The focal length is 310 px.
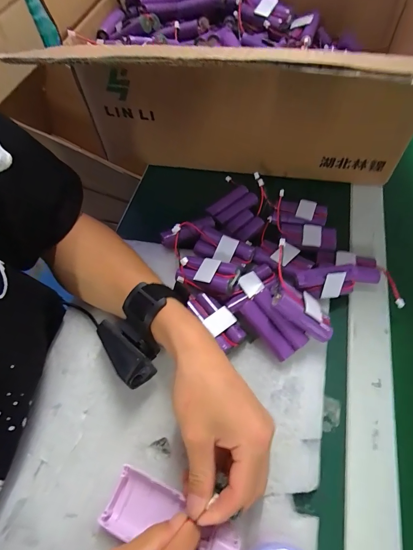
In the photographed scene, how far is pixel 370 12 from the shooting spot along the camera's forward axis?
1.700ft

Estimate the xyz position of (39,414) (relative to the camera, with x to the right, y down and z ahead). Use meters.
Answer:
(-0.155, 0.129, 0.289)

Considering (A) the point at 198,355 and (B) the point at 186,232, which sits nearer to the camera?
(A) the point at 198,355

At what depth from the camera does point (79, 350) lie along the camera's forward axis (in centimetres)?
32.3

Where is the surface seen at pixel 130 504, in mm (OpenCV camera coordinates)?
(-61, 185, 252)

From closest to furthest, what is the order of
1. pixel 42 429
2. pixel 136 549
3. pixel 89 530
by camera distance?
pixel 136 549 < pixel 89 530 < pixel 42 429

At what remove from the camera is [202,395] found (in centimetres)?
22.5

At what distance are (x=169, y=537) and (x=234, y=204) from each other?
0.338 meters

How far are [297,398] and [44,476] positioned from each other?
0.232m

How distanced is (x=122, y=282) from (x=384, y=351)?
0.889ft

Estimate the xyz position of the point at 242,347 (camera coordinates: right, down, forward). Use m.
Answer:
(0.037, 0.074, 0.322)

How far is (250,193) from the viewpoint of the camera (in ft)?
1.363

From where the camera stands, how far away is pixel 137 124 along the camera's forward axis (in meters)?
0.412

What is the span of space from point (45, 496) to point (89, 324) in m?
0.155

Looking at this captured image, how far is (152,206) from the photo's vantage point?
48.1 cm

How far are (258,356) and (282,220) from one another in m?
0.177

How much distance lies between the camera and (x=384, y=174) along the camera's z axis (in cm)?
40.7

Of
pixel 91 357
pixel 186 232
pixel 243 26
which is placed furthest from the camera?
pixel 243 26

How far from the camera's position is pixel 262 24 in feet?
1.380

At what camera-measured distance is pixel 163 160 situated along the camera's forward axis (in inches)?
18.15

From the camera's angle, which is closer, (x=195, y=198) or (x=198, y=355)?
(x=198, y=355)

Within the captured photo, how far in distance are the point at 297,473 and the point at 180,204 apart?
1.187 ft
